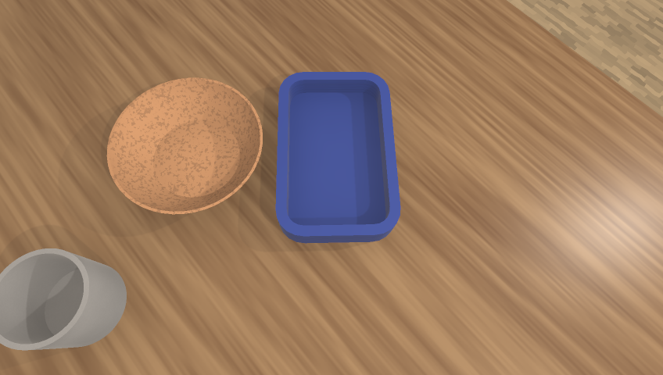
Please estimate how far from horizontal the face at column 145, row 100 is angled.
64°

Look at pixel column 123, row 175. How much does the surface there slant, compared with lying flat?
58°

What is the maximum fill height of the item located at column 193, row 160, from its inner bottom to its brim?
2.4 centimetres

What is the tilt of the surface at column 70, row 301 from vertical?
90°

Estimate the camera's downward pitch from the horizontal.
69°

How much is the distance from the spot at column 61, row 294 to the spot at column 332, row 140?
19.7 centimetres

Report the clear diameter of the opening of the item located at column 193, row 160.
9.5 centimetres

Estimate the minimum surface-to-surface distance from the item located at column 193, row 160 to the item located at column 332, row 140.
1.1 centimetres

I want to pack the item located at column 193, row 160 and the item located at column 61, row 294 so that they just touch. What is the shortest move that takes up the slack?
3.9 centimetres

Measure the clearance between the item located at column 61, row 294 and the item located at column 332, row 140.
10.1 centimetres

